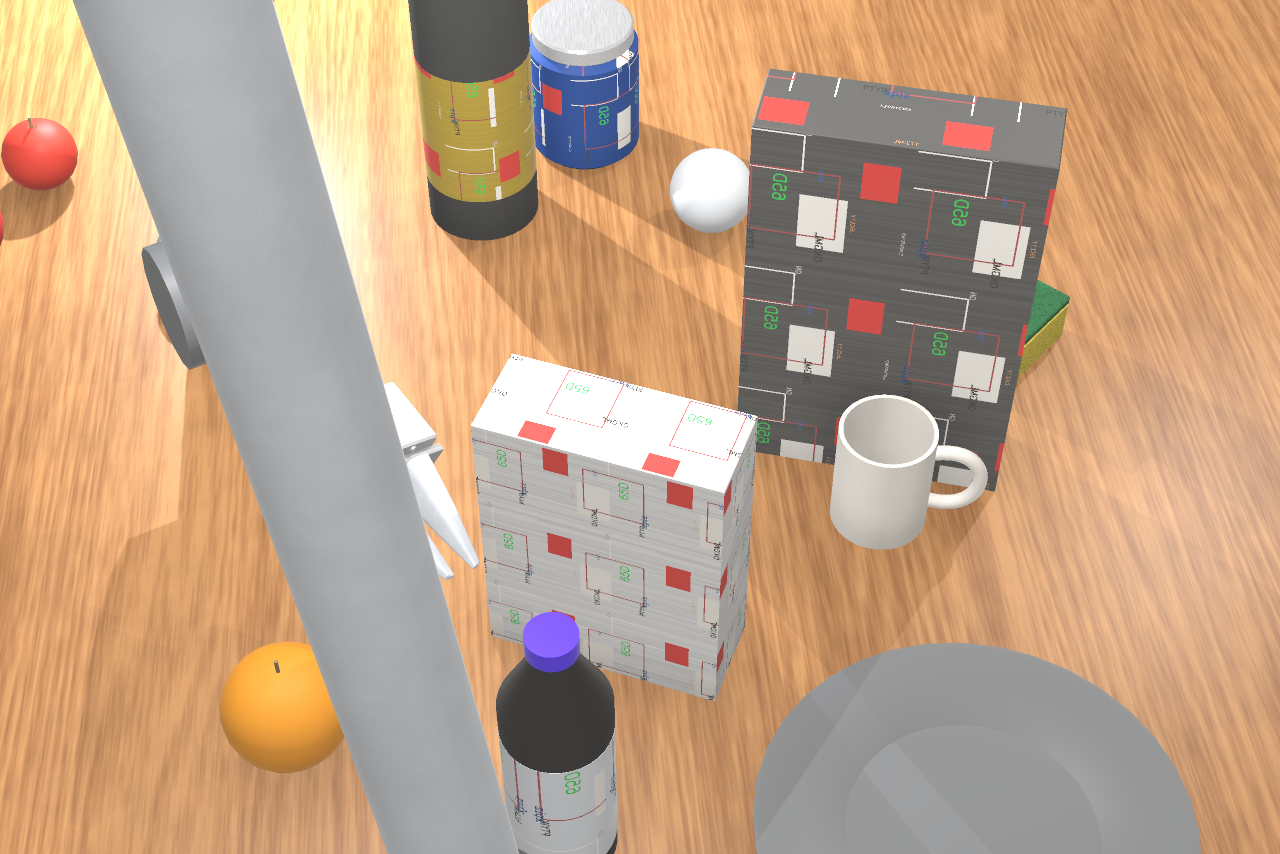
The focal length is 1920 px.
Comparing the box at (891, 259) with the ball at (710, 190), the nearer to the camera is the box.
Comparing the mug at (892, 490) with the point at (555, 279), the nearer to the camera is the mug at (892, 490).
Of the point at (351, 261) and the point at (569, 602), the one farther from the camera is the point at (351, 261).
